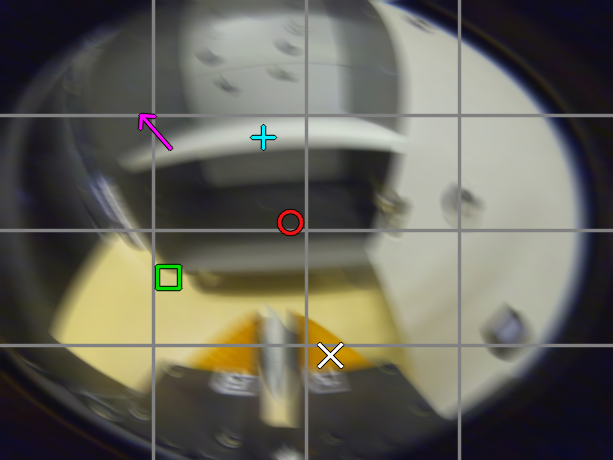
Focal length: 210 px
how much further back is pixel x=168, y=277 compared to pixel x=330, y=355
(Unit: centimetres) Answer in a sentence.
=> Pixel x=168, y=277 is farther by 31.7 cm.
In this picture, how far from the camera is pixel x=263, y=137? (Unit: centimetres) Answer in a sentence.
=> Its depth is about 18.7 cm.
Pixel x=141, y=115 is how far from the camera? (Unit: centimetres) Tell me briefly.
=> Maybe 18.3 cm.
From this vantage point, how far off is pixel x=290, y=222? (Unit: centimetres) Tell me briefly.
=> Roughly 37.5 cm from the viewpoint.
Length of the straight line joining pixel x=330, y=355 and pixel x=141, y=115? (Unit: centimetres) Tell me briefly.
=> About 37.2 cm apart.
